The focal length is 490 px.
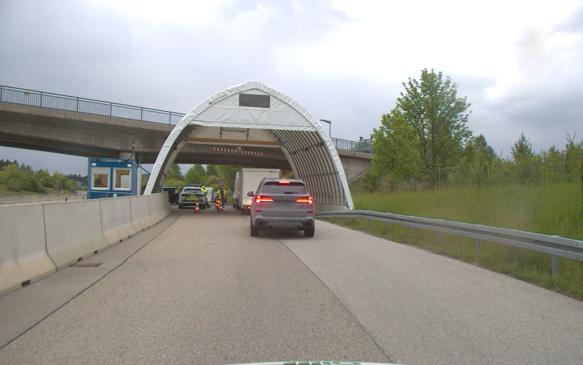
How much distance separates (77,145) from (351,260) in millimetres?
39631

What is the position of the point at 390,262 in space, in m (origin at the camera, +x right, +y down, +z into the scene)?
(1.91, 1.58, 9.85)

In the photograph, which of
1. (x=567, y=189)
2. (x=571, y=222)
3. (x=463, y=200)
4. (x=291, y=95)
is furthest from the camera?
(x=291, y=95)

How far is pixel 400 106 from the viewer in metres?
44.0

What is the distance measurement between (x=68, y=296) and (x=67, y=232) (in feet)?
10.7

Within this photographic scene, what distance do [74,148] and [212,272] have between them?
39758 millimetres

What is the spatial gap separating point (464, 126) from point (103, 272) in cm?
3630

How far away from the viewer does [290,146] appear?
3498 cm

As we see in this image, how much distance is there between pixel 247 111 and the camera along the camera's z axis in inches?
993

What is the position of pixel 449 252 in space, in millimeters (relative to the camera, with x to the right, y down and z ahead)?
(3566, 1602, 11395)

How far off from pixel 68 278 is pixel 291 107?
18.8 metres

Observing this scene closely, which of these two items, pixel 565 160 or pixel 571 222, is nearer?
pixel 571 222

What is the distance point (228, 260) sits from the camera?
9882mm

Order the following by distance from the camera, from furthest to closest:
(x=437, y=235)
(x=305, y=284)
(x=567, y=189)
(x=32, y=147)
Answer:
(x=32, y=147) > (x=567, y=189) > (x=437, y=235) > (x=305, y=284)

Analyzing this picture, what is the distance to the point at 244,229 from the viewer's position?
57.1 feet

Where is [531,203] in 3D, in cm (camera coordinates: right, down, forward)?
(711, 69, 1480)

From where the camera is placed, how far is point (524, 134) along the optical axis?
6739 centimetres

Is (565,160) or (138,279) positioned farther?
(565,160)

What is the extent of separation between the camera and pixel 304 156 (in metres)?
33.0

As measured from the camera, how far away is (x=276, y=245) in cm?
1272

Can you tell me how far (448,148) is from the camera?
41.5m

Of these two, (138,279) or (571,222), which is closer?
(138,279)

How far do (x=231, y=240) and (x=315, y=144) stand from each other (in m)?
16.2
